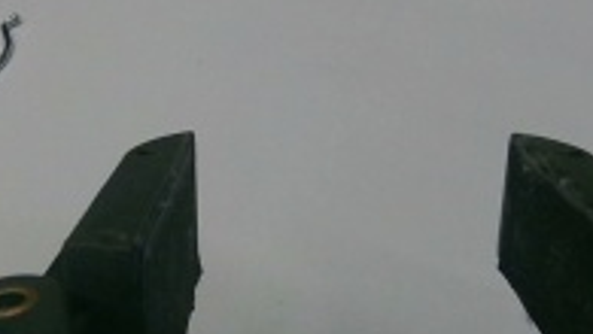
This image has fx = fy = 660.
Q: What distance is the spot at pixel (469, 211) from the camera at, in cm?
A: About 20.0 cm.
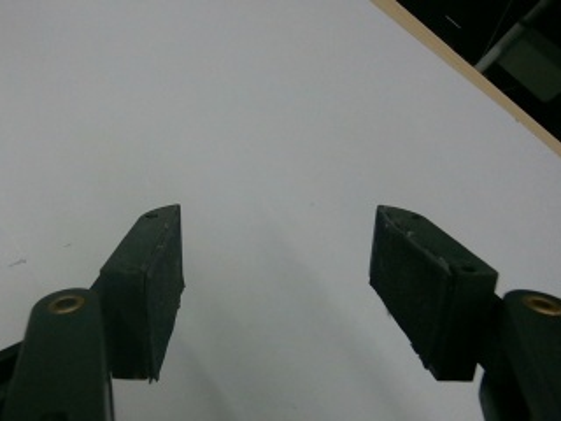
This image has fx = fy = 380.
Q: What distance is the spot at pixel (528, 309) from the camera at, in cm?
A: About 6.8 cm.
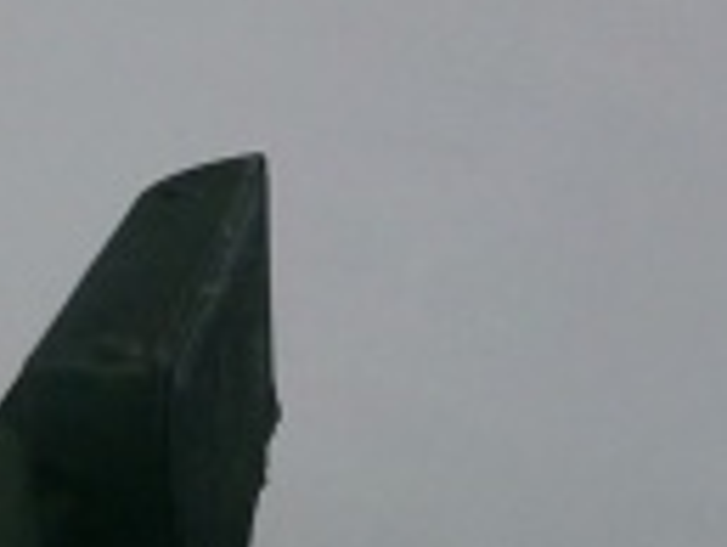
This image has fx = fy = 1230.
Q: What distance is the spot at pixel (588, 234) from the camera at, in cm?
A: About 24.3 cm.
